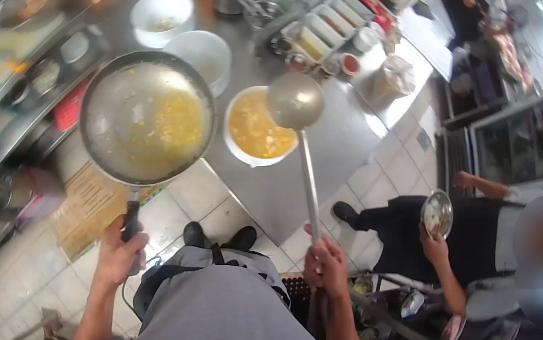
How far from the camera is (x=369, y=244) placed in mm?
1684

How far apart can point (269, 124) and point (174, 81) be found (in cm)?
24.6

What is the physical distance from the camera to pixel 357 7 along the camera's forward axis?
71.0cm

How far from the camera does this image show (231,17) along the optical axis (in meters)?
0.692

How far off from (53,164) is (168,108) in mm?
1254

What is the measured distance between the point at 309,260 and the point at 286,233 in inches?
7.98

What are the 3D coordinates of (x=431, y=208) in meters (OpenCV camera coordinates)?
(0.555, 0.137, 0.727)

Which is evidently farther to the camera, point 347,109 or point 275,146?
point 347,109

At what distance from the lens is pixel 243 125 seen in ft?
1.940

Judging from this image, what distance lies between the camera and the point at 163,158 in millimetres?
514

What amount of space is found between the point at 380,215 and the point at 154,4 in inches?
60.02

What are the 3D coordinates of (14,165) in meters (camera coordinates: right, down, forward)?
(-1.487, 0.010, 0.887)

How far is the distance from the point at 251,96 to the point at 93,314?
0.584 meters

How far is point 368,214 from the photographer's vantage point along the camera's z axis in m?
1.451

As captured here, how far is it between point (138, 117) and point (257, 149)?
0.954 feet

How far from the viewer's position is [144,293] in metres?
0.486

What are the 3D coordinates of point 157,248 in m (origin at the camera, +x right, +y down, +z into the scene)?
(-0.671, 0.488, 1.365)

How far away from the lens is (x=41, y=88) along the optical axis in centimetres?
80.2

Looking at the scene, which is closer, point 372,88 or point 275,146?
point 275,146

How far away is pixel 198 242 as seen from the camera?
140.8 cm
